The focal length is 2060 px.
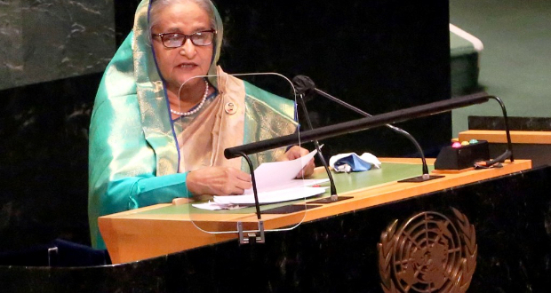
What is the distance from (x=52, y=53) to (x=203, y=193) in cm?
383

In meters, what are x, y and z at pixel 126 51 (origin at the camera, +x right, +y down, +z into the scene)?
(-0.56, -0.35, 7.70)

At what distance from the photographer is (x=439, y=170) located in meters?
6.92

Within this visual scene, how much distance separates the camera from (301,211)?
18.3 feet

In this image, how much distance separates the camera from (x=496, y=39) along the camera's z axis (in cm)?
1255

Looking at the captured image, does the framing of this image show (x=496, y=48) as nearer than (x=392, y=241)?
No

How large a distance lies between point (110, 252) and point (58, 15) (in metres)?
3.89

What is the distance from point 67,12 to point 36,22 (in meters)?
0.21

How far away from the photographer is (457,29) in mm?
12469

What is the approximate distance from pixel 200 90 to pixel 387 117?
62 cm

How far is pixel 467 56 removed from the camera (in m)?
12.5

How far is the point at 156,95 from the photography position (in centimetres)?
746

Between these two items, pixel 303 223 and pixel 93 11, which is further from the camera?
pixel 93 11

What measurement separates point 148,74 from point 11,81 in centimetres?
216

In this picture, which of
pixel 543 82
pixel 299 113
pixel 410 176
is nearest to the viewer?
pixel 410 176

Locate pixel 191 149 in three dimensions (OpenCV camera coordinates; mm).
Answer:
(-257, 10, 6309)

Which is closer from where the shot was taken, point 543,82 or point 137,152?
point 137,152

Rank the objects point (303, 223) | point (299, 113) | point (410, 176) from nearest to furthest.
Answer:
1. point (303, 223)
2. point (410, 176)
3. point (299, 113)

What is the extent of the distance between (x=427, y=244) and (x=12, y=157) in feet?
12.7

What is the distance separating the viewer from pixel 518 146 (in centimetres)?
811

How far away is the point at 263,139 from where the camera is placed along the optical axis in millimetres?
5965

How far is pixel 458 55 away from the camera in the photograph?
40.8 feet

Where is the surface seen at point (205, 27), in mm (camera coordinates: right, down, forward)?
(-250, -426, 7387)
